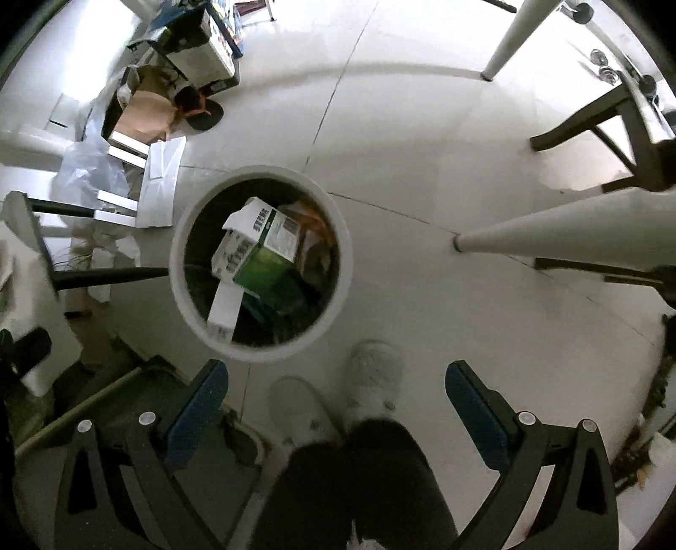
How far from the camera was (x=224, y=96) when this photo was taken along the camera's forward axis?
21.20 inches

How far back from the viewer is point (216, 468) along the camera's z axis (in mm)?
439

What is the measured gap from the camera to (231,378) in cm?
59.0

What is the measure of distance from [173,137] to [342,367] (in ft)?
2.54

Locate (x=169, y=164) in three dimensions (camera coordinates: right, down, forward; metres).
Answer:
(-0.438, -0.325, 0.537)

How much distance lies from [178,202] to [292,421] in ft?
1.97

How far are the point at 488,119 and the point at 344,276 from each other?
0.62 meters

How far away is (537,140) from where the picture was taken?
18.41 inches

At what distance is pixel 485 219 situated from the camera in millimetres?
530

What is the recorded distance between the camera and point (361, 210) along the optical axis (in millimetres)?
544

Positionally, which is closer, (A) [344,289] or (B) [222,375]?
(B) [222,375]

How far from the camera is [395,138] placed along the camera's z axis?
20.72 inches

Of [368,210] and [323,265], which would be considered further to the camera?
[368,210]

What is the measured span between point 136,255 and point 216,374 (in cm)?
70.8

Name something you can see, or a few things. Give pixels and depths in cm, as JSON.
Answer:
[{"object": "orange snack bag", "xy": [313, 212], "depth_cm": 32.9}, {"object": "round white bin", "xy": [182, 271], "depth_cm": 31.8}, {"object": "pale tiled floor", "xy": [423, 140], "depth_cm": 52.3}, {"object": "green-and-white medicine box", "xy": [264, 250], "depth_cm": 29.3}, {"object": "long white carton", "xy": [224, 309], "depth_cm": 29.8}]

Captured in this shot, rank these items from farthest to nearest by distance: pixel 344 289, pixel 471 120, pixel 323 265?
pixel 471 120
pixel 323 265
pixel 344 289

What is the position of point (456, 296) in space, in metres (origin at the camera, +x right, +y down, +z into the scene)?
(0.275, 0.021, 0.548)

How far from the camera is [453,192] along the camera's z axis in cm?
52.9
